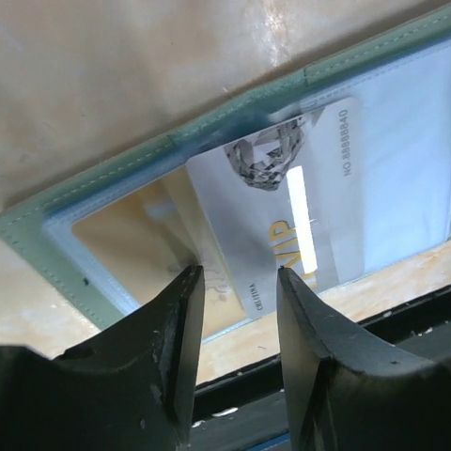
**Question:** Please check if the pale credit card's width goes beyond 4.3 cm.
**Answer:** yes

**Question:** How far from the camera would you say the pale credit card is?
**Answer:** 13.6 cm

